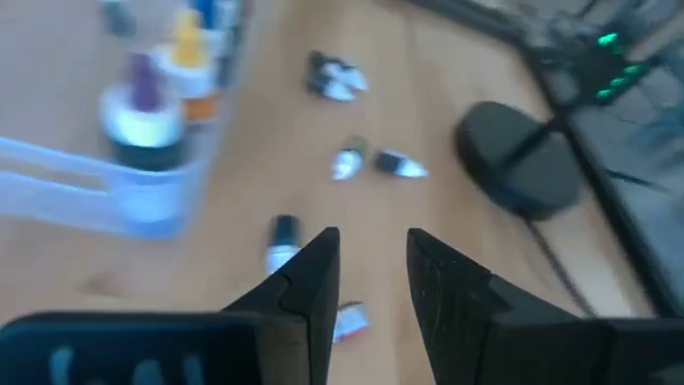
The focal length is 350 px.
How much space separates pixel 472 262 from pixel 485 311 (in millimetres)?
22

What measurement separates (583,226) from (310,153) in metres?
0.32

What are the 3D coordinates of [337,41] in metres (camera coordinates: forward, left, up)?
(0.424, 0.004, 0.187)

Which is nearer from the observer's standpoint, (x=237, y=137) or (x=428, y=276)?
(x=428, y=276)

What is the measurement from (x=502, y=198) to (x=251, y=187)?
0.24 metres

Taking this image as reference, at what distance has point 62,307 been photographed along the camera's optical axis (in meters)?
0.18

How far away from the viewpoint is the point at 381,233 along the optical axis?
278 millimetres

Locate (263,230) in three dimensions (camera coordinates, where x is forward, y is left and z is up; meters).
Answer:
(0.243, 0.054, -0.026)

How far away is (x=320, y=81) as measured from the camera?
34.3 centimetres

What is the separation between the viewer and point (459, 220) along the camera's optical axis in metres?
0.32

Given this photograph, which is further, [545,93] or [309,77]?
[545,93]

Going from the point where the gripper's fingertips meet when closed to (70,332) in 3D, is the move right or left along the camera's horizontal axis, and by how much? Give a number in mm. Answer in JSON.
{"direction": "left", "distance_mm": 38}

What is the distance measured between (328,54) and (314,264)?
36.7cm

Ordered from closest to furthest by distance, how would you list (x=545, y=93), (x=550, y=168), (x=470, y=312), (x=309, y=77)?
(x=470, y=312), (x=309, y=77), (x=550, y=168), (x=545, y=93)

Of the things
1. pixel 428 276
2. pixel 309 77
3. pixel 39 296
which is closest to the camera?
pixel 428 276

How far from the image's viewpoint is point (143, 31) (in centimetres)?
31.2

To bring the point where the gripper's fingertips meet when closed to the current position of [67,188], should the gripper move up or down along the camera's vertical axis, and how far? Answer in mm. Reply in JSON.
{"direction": "up", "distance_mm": 21}

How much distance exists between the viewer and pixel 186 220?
0.23 meters

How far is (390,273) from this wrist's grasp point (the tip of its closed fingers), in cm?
15.8

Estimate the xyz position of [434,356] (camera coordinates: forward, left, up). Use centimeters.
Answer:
(8.4, -2.3, -4.0)

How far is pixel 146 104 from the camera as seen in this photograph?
0.15 meters

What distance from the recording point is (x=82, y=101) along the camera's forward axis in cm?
25.1

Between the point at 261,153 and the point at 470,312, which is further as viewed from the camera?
the point at 261,153

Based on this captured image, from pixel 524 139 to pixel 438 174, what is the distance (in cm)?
12.6

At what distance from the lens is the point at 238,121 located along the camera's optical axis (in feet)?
0.96

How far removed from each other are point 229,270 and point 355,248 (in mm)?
92

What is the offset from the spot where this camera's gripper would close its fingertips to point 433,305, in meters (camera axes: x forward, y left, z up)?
(-0.027, -0.012, -0.008)
